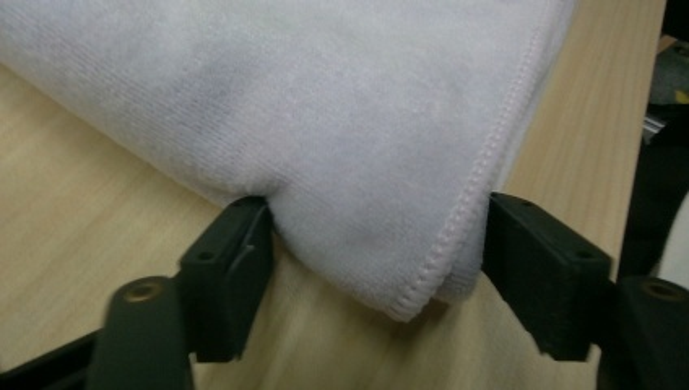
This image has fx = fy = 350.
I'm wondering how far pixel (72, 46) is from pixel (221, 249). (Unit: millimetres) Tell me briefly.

In the real scene, pixel (221, 249) and pixel (72, 46) are separated by 71mm, point to point.

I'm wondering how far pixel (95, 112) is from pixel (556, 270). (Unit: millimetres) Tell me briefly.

In the real scene, pixel (556, 270) and pixel (95, 112) are separated by 118mm, point to point.

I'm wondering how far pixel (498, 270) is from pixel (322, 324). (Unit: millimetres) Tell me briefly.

In the real scene, pixel (322, 324) and pixel (498, 270) are separated by 56mm, point to point.

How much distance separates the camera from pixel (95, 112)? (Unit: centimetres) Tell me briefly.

From the viewpoint of this photo, pixel (95, 112) is 9.5cm away.

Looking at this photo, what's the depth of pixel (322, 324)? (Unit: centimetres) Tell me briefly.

Measured from the camera, pixel (322, 324) is 11.2cm away.

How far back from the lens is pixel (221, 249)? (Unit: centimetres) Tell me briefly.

The estimated depth of pixel (221, 249) from the camera is 6.9cm.

